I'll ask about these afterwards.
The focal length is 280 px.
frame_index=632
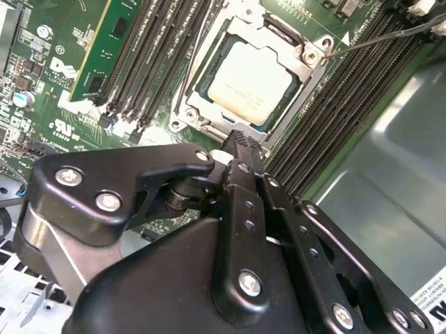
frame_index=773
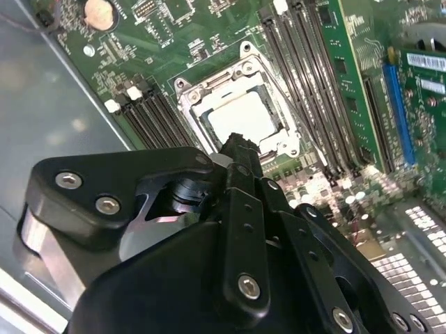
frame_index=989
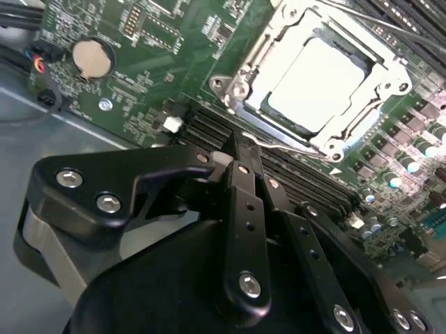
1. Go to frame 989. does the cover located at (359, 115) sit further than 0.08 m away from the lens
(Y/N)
Y
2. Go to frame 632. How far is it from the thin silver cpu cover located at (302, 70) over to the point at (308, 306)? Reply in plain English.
Around 0.142 m.
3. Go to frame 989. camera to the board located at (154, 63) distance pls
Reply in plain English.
0.155 m, roughly.
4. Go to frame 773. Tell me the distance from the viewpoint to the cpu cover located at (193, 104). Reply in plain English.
Approximately 0.212 m.
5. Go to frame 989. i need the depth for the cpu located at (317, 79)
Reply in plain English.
About 0.152 m.
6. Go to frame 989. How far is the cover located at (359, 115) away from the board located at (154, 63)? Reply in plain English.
Roughly 0.124 m in a straight line.
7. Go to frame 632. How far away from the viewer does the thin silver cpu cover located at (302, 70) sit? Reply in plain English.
0.171 m from the camera.
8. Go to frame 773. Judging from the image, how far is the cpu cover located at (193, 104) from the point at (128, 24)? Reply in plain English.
About 0.071 m apart.
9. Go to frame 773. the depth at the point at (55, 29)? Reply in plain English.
About 0.193 m from the camera.
